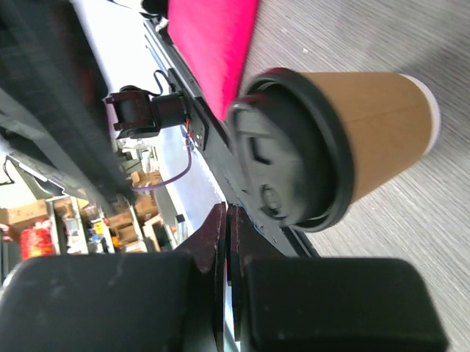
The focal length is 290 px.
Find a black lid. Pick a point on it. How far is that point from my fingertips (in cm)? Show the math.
Where the fingertips would meet: pixel (230, 210), depth: about 14.9 cm
Black lid: pixel (291, 144), depth: about 12.7 cm
Forward = object depth - fingertip depth = 12.7 - 14.9 = -2.2 cm
Right of the fingertips: about 2.7 cm
Down from the fingertips: about -3.2 cm
Distance = sqrt(forward^2 + right^2 + down^2) = sqrt((-2.2)^2 + 2.7^2 + (-3.2)^2) = 4.7 cm
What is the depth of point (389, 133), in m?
0.135
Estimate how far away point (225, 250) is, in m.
0.086
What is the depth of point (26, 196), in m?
4.093
